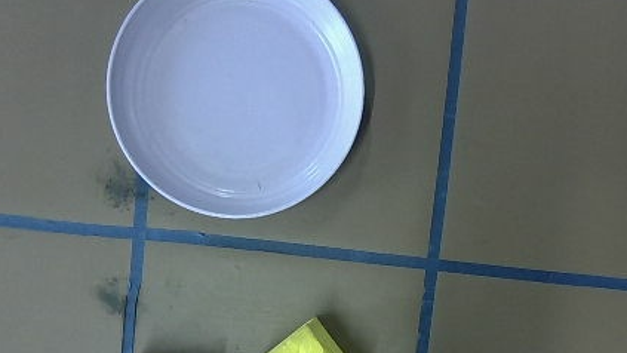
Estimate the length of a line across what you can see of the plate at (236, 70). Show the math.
Actual size ≈ 19.7 cm
Edges: (107, 88), (362, 88)
Size in pixels = 362 − 107 = 255 px
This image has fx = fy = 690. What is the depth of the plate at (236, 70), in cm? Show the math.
Depth = focal length × actual size / size in pixels = 690 × 19.7 / 255 = 53.3 cm
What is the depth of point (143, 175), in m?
0.530
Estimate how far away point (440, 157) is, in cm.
55.8
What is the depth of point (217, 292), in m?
0.561
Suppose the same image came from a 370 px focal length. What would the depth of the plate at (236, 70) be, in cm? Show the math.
Depth = focal length × actual size / size in pixels = 370 × 19.7 / 255 = 28.6 cm
